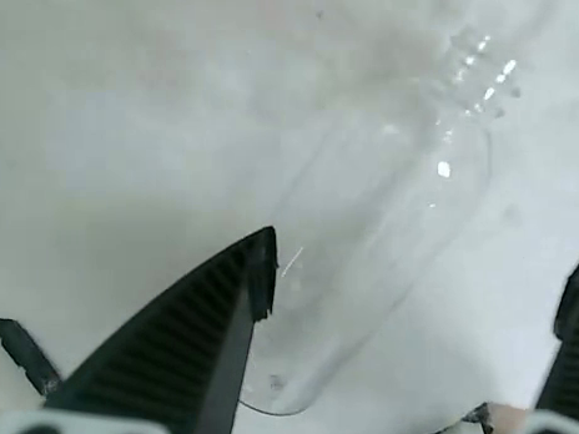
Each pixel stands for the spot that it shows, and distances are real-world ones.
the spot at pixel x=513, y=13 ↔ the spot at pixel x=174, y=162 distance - 10 centimetres
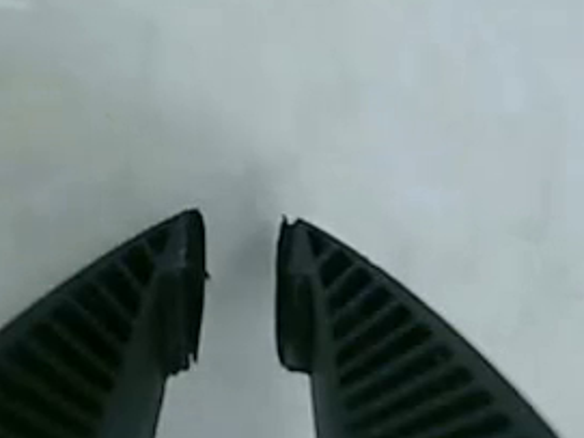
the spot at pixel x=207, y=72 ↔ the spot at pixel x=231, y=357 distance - 4 centimetres
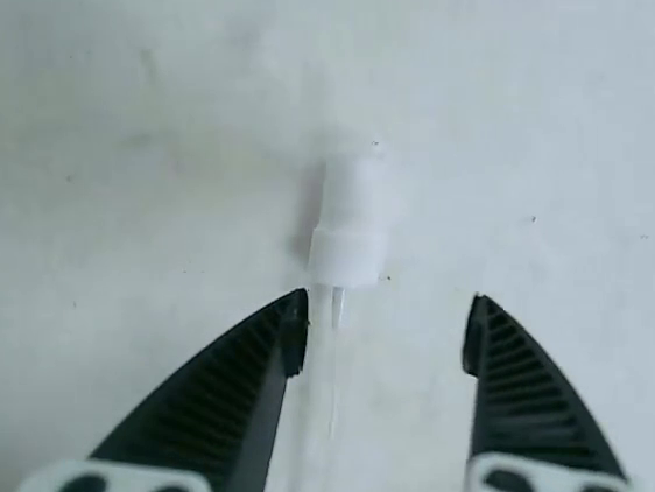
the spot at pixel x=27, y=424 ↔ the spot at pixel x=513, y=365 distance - 17 centimetres
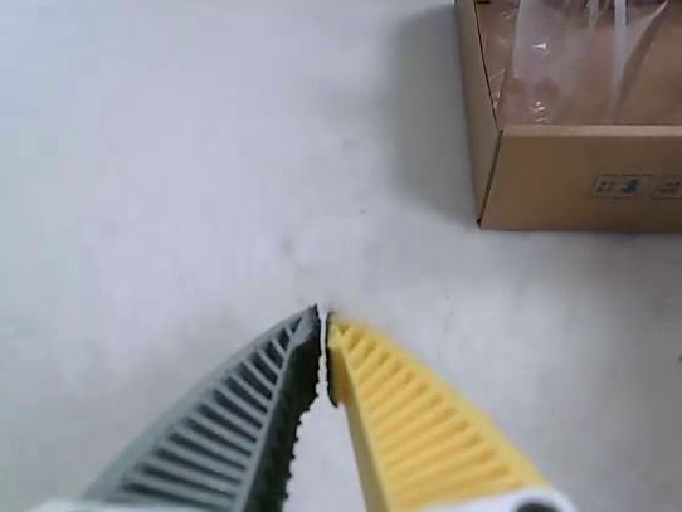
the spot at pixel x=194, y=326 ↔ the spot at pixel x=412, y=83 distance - 19 centimetres
